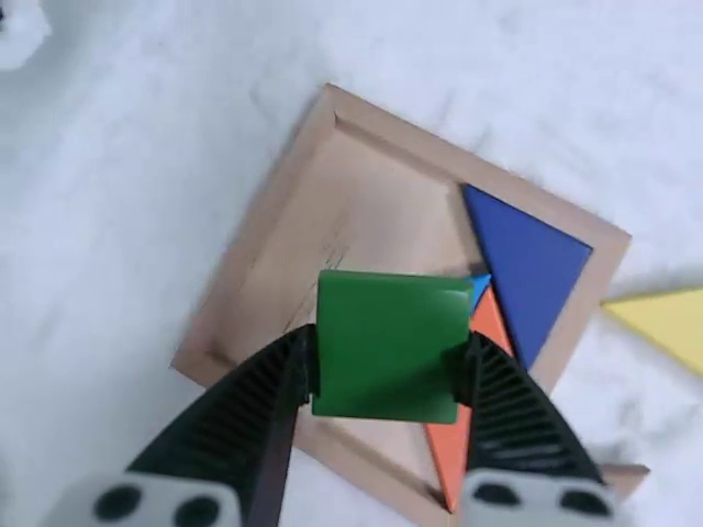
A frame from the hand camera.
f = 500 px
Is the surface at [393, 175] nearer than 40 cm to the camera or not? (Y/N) Y.
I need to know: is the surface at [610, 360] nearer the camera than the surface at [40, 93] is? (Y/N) Y.
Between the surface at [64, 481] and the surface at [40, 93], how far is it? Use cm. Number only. 15.7
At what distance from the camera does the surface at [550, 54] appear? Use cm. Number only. 18.6
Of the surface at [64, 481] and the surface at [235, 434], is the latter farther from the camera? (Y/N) N.
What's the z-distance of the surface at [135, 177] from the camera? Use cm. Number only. 19.9
